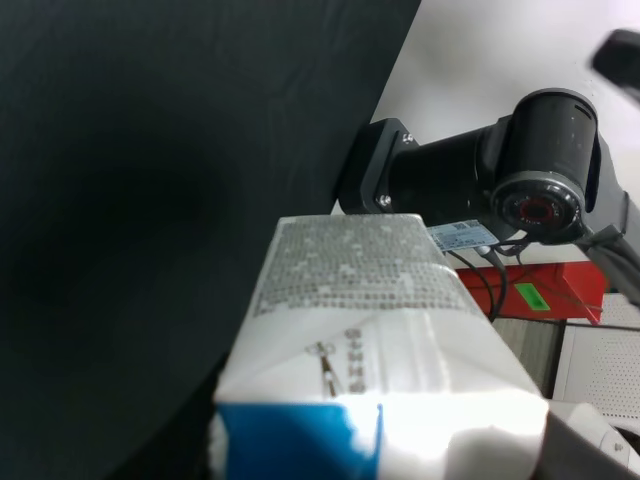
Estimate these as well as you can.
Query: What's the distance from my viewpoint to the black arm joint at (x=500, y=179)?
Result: about 0.365 m
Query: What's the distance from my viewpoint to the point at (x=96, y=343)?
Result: about 0.326 m
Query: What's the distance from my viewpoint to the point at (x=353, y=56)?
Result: about 0.490 m
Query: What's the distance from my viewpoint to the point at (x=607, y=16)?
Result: about 0.600 m
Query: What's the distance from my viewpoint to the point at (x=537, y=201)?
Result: about 0.352 m
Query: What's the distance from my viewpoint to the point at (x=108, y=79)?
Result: about 0.341 m
